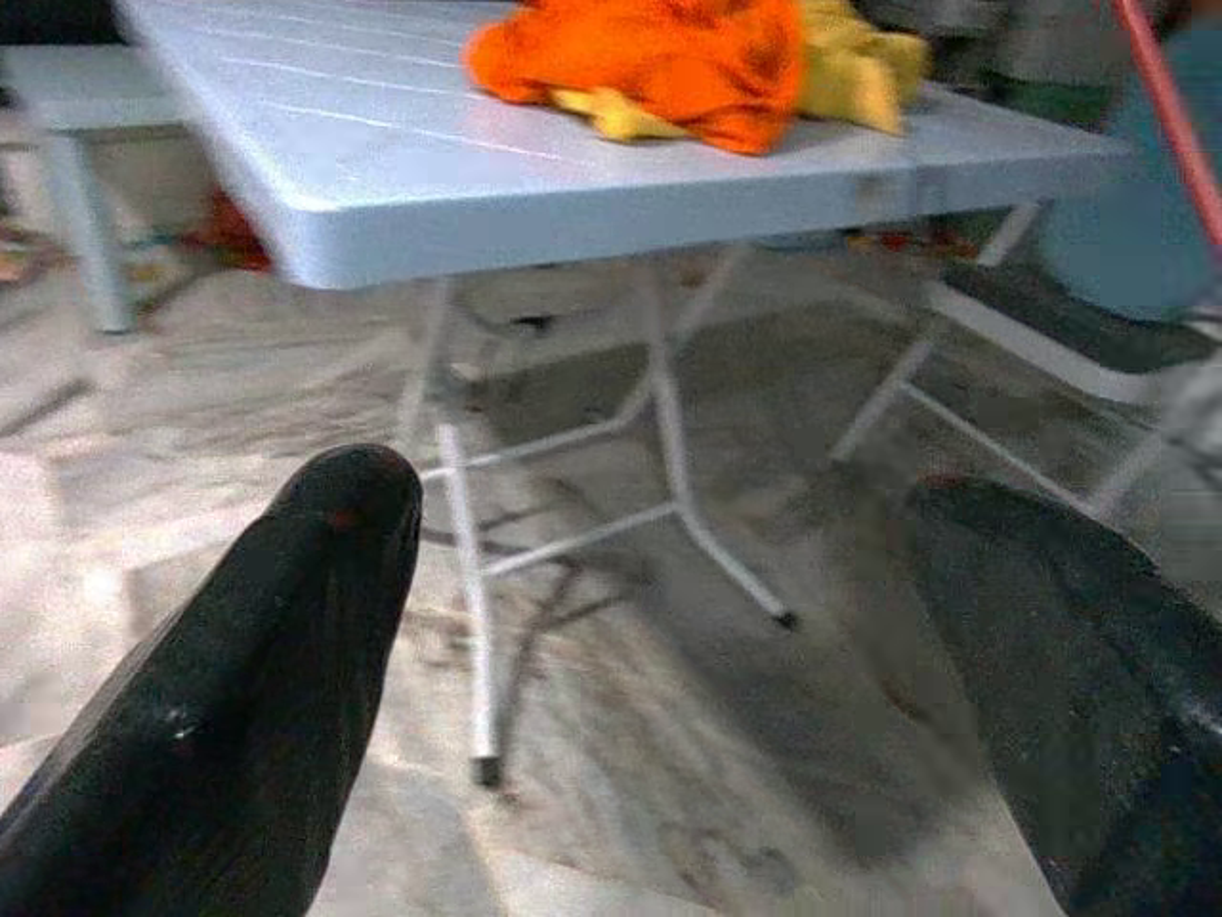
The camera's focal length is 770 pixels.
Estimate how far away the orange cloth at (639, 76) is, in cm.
54.0
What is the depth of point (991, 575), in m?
0.081
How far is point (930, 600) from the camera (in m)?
0.095
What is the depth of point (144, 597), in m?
1.046
